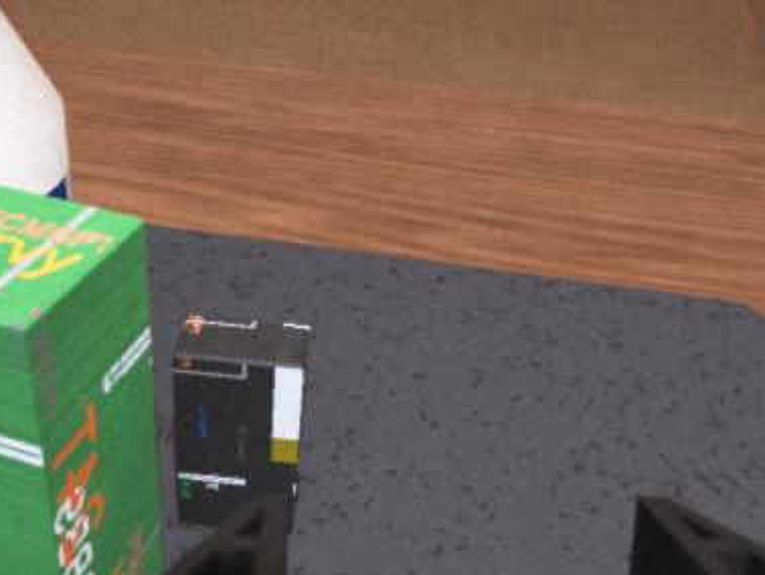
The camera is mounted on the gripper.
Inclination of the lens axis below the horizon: 33°
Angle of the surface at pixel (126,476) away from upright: 0°
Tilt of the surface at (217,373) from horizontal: 90°
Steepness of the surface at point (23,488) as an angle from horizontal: 90°
